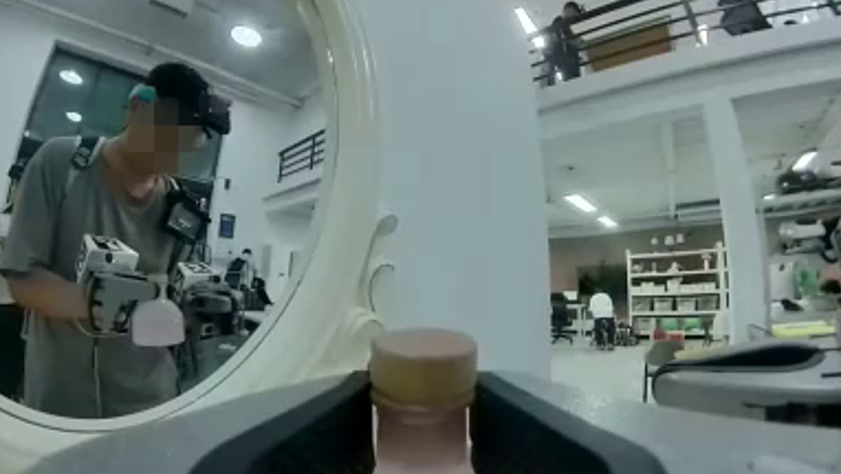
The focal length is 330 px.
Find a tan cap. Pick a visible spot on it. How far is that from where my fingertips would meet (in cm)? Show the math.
Where the fingertips would meet: at (444, 365), depth ≈ 11.0 cm
Tan cap: at (423, 369), depth ≈ 9.6 cm
Ahead = object depth - fingertip depth = 9.6 - 11.0 = -1.4 cm
Right of the fingertips ≈ -0.7 cm
Down from the fingertips ≈ -0.5 cm
Distance = √(ahead² + right² + down²) = √((-1.4)² + (-0.7)² + (-0.5)²) = 1.6 cm
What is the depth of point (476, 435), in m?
0.099
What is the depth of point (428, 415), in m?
0.096
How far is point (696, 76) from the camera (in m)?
2.226
